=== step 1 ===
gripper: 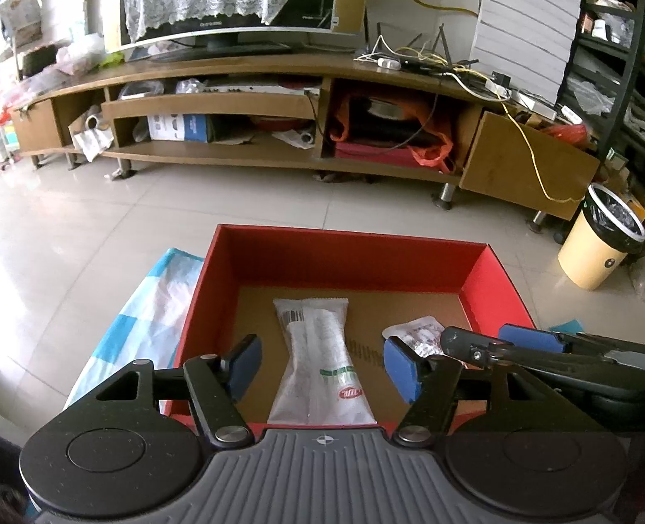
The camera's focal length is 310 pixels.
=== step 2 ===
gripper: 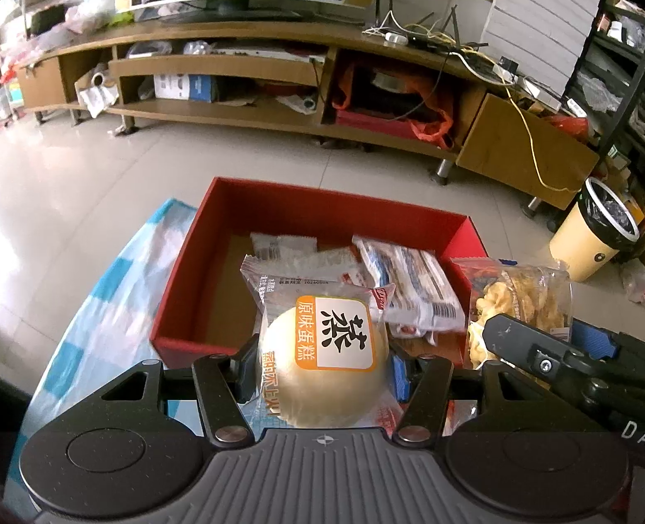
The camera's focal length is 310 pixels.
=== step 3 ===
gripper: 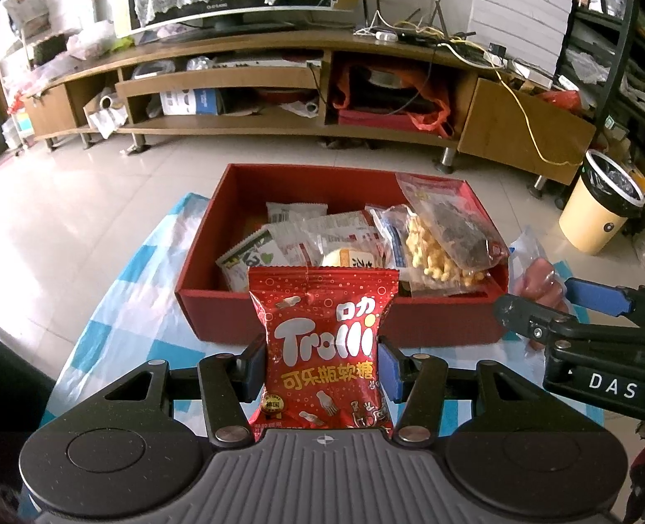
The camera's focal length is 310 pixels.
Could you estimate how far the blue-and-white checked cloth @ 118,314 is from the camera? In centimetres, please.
26.1 cm
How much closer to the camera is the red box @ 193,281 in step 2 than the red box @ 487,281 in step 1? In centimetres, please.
5.3 cm
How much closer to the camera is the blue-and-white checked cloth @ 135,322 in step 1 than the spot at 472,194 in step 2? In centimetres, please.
66.3 cm
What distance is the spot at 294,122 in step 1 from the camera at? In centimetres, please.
91.3 cm
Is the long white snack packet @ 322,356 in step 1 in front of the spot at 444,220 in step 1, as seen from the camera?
Yes
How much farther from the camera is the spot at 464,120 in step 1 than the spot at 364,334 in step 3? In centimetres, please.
61.7 cm
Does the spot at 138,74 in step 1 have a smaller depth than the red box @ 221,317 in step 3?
No
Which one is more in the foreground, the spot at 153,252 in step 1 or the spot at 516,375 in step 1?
The spot at 516,375 in step 1
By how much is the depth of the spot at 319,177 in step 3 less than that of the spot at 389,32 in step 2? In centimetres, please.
30.6 cm
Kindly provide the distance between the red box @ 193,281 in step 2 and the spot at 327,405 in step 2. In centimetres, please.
17.9 cm
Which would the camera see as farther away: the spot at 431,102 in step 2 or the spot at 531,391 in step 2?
The spot at 431,102 in step 2
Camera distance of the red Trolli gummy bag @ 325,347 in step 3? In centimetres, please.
14.1 cm
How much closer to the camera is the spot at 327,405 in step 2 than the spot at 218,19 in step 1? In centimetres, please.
58.5 cm
